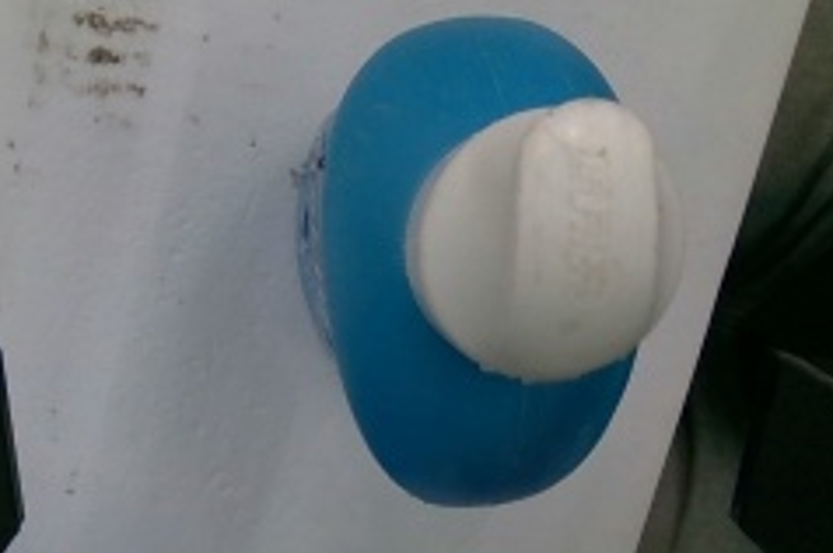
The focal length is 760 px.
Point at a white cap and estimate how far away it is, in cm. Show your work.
Location: (540, 243)
Edges: (413, 289), (666, 205)
Apparent size = √((666 − 413)² + (289 − 205)²) = 267 px
Real size ≈ 3.0 cm
Distance from the camera = focal length × real size / apparent size = 760 × 3.0 / 267 = 8.5 cm
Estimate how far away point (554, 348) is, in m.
0.090
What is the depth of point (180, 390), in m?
0.285
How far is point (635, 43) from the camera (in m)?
0.271
